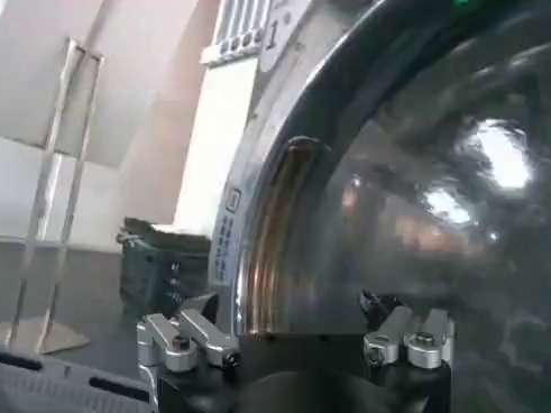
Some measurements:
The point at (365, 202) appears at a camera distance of 13.3 inches.
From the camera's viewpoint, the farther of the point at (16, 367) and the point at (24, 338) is the point at (24, 338).
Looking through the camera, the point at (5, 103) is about 46.4 inches away.
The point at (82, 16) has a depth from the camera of 49.2 inches.
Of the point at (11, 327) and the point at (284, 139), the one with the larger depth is the point at (11, 327).
